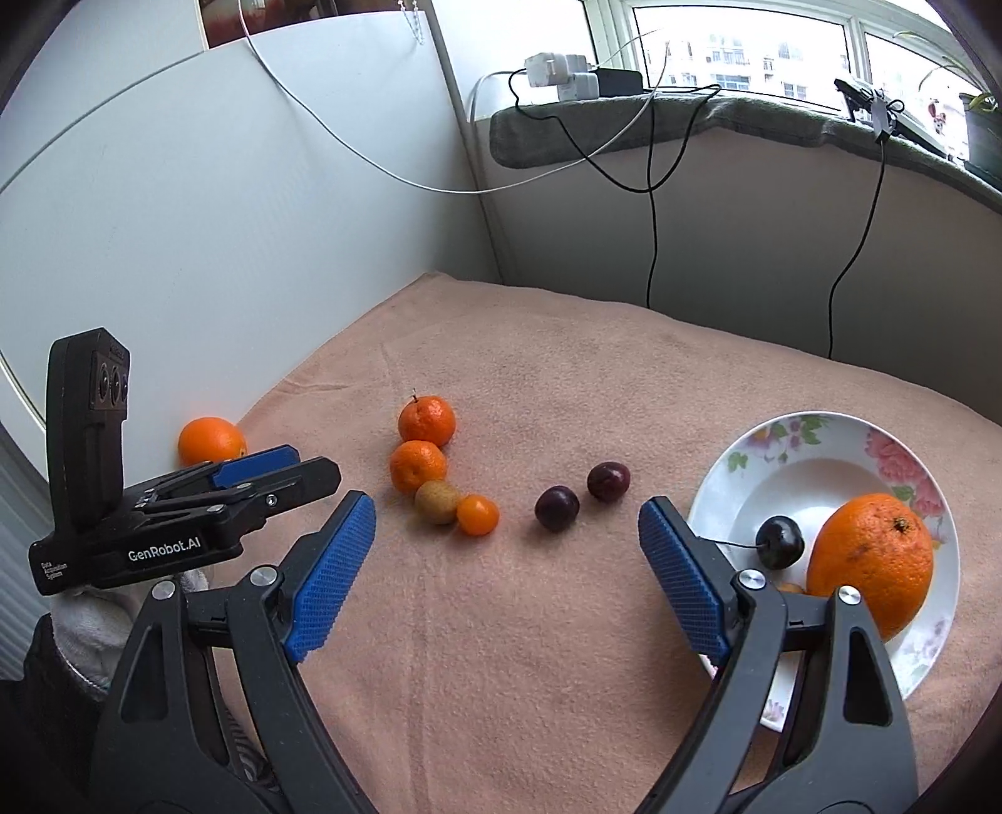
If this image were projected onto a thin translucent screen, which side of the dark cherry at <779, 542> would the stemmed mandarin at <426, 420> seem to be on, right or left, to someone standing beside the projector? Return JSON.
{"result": "left"}
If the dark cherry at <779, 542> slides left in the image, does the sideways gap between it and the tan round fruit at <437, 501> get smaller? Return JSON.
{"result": "yes"}
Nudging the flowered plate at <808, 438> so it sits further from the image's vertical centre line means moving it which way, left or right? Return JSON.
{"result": "right"}
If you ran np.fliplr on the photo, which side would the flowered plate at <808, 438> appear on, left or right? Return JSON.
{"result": "left"}
